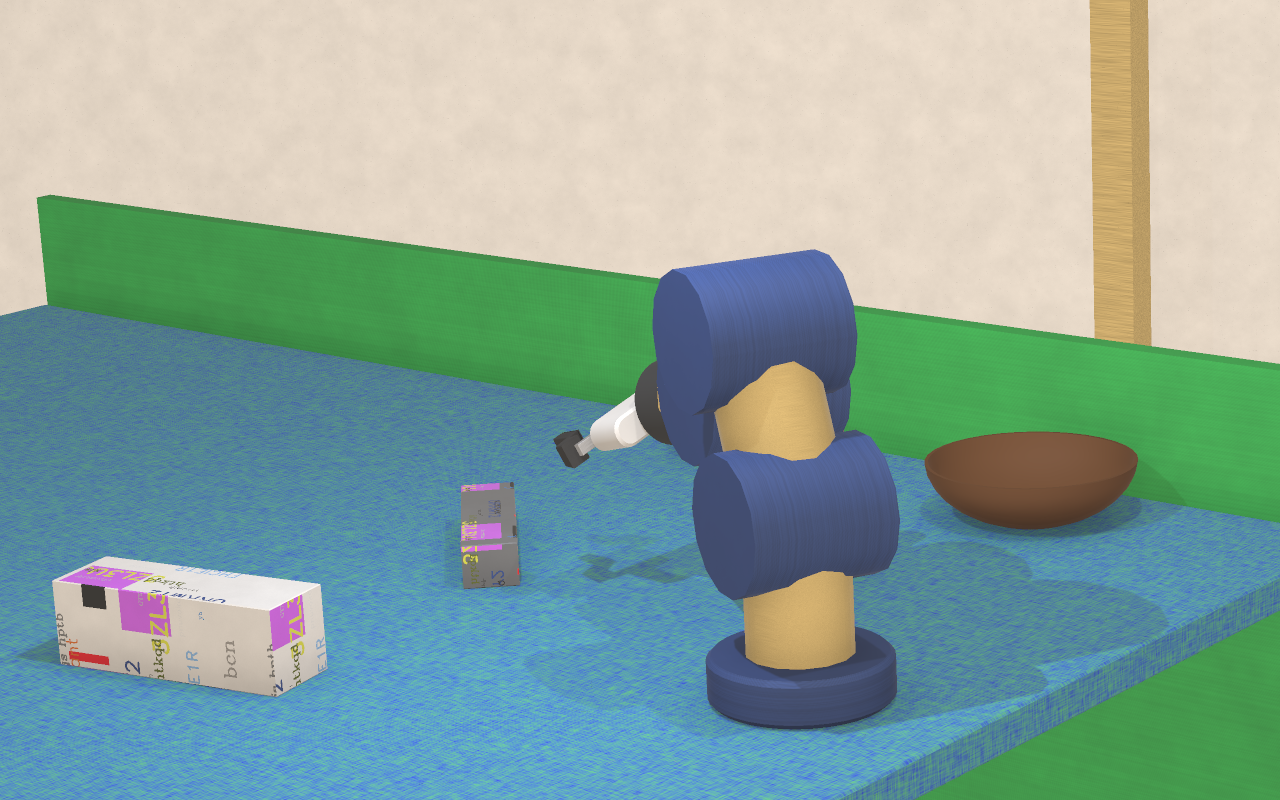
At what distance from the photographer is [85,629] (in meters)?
2.284

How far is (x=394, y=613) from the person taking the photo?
7.822 feet

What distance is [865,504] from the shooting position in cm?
208.3

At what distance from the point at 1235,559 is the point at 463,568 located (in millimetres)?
615

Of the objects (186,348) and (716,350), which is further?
(186,348)

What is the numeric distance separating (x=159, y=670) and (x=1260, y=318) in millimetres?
2935

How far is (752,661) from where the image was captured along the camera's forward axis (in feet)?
6.976

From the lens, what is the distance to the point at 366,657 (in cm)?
228.5

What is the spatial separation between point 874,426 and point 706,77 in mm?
2237

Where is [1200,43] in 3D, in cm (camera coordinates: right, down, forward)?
(87.9, -55.9, 475.4)

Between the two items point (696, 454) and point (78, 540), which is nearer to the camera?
point (696, 454)

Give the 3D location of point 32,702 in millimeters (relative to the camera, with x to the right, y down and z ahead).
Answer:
(-446, 222, 2225)

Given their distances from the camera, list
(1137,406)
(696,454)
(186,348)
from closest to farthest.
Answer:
(696,454)
(1137,406)
(186,348)

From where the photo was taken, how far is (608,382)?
9.838 feet

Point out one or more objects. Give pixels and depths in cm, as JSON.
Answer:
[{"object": "bowl", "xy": [1031, 470], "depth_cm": 261.3}]

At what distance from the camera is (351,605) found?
7.905ft

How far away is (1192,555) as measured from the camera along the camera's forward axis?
7.949 feet

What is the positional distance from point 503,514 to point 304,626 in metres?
0.314
